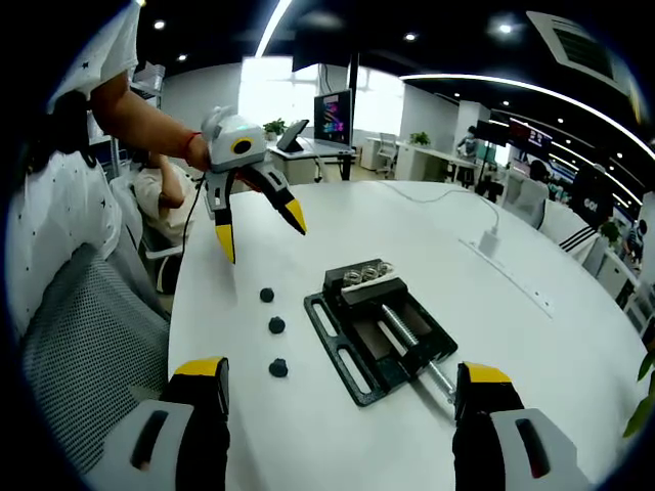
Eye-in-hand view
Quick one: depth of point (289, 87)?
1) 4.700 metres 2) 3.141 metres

2

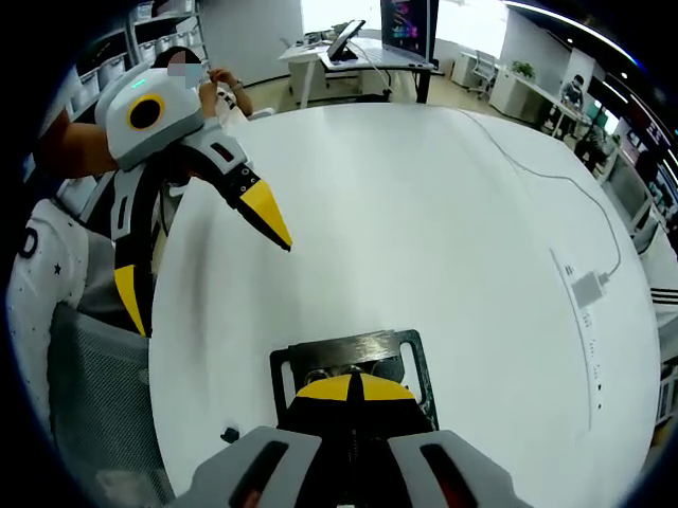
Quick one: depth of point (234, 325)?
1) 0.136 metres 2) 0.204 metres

2

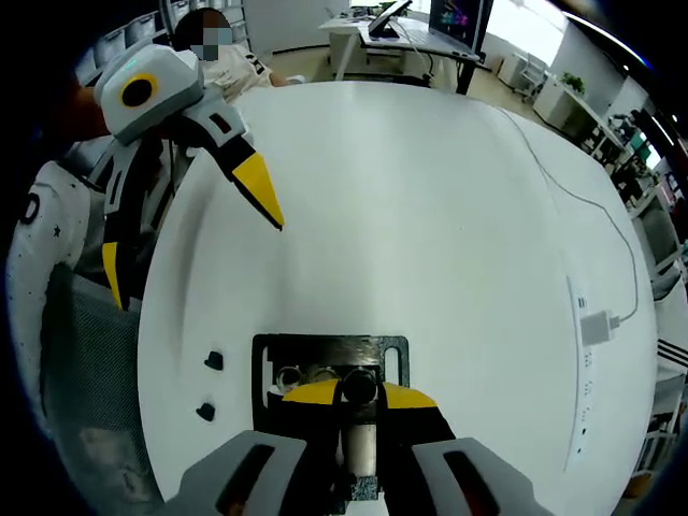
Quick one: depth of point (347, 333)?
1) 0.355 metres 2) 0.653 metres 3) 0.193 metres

3

